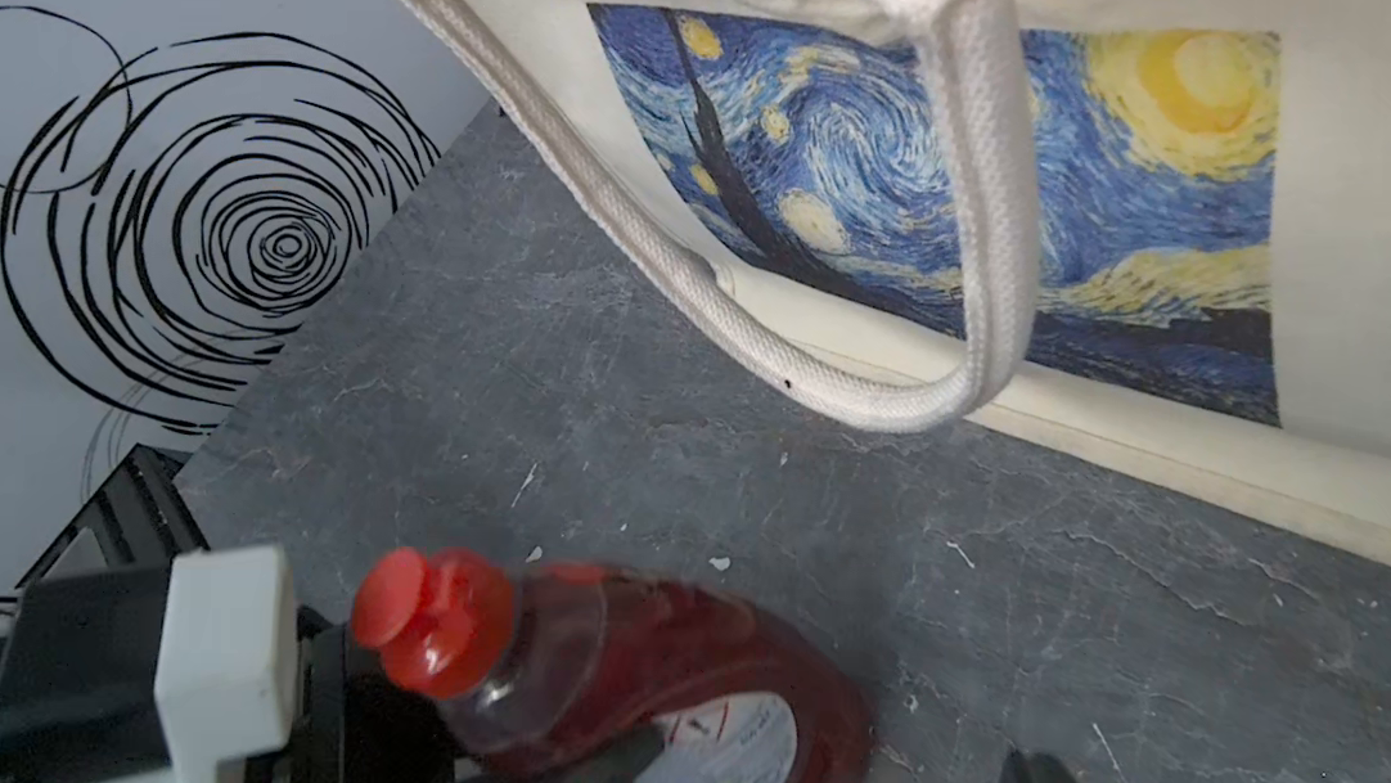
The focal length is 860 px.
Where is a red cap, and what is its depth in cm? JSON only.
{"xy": [444, 625], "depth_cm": 19.5}
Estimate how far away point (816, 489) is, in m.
0.404
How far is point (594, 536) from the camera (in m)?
0.448
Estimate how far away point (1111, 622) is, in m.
0.320
